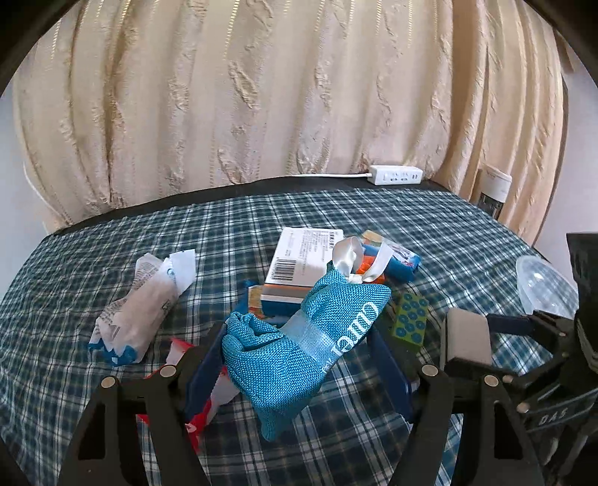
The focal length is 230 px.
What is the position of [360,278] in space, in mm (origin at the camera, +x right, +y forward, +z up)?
(35, 132, -9)

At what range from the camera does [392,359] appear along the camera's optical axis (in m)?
0.078

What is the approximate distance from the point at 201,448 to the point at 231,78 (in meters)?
0.524

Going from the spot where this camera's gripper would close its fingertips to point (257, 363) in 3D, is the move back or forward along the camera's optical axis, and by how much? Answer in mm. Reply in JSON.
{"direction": "back", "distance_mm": 42}

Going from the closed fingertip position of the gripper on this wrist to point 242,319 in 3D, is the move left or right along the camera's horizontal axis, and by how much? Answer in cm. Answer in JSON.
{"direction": "left", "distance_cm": 2.9}

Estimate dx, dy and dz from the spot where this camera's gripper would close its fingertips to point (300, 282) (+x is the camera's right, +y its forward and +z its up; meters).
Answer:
(0.000, 0.051, 0.020)

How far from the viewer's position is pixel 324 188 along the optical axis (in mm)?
474

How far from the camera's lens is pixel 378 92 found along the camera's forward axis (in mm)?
405

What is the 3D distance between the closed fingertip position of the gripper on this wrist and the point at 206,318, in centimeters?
11.2

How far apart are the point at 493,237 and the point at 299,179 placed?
44.9 centimetres

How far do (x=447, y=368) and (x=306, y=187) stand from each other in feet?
1.401

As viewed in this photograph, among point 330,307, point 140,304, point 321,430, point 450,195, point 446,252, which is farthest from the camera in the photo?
point 450,195

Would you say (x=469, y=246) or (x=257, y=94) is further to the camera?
(x=257, y=94)

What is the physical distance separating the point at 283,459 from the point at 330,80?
56.7 cm

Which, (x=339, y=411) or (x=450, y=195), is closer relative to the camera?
(x=339, y=411)

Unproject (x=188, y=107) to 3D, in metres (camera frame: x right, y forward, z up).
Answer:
(-0.212, 0.322, 0.294)

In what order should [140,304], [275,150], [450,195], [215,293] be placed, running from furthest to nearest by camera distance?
[450,195] > [275,150] > [215,293] > [140,304]

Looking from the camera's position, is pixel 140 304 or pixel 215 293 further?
pixel 215 293

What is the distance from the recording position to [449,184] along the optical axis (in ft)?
1.902

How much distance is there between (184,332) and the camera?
0.602 feet

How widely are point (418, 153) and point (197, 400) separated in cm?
69.2

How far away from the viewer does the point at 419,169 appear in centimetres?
56.4

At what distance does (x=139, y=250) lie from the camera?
28.2 cm

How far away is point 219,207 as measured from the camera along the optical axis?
39.1 cm

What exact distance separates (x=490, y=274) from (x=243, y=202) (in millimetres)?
435

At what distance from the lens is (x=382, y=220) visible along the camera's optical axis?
371mm

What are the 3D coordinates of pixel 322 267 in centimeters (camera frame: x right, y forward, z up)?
(1.8, 19.3, -0.4)
